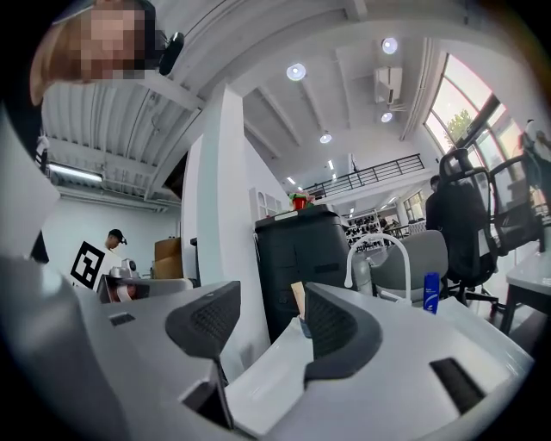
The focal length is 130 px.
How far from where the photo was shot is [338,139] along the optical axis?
16.561 ft

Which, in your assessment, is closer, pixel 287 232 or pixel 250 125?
pixel 287 232

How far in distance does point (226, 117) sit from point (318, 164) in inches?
236.81

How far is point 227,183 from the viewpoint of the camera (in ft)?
2.178

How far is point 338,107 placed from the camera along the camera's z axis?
3.838m

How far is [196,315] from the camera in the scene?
1.93 inches

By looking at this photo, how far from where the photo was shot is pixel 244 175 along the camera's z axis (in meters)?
0.814

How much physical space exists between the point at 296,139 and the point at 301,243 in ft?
20.159

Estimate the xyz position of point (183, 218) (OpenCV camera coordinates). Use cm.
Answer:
(-103.5, 0.3, 130.4)

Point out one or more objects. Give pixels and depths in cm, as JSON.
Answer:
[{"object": "toothbrush", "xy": [298, 301], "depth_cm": 47.2}]

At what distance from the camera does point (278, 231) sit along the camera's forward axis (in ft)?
2.445

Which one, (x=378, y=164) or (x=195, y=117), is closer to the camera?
(x=195, y=117)

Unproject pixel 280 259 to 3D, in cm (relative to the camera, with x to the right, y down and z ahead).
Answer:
(3.0, 23.5, 71.4)

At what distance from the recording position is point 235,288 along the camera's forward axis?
91mm

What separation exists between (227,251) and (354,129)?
6927mm

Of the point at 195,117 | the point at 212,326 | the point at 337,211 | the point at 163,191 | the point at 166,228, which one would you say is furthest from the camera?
the point at 166,228

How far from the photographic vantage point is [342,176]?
223.25 inches

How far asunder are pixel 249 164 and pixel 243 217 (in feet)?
7.223
